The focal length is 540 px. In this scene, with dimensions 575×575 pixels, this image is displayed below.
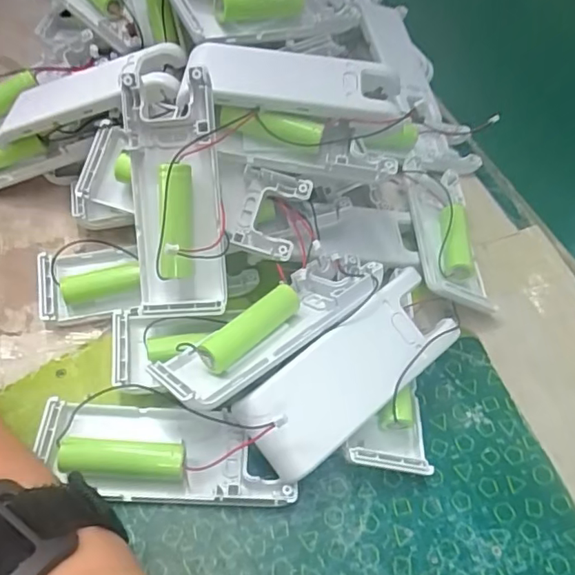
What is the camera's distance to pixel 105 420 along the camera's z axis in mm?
236

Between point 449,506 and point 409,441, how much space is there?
3.0 cm

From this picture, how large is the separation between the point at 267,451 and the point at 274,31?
0.21m

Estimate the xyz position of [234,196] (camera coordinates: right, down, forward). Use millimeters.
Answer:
(-25, -43, 258)

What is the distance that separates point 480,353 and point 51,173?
25.2 cm

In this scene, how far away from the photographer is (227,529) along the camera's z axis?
0.707ft

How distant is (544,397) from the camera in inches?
10.20

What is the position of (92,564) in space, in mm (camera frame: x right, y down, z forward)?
(-56, 80, 156)

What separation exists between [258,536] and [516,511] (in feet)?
0.35

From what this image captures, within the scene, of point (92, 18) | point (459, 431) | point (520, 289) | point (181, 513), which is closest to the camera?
point (181, 513)

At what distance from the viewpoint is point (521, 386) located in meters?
0.26

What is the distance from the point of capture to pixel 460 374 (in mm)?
261

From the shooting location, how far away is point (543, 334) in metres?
0.28

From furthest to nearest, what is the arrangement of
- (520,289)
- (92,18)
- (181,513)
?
(92,18), (520,289), (181,513)

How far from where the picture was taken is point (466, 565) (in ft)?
0.70

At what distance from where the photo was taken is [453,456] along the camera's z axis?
239 mm

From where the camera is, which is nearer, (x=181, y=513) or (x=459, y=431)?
(x=181, y=513)

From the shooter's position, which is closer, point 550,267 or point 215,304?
point 215,304

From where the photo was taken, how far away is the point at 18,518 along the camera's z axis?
15.9 centimetres

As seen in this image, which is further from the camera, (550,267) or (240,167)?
(550,267)

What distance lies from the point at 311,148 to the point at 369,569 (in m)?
0.18

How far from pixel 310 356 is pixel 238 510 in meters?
0.07

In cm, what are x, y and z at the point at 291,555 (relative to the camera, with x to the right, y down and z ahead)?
(0.2, 10.4, 21.1)
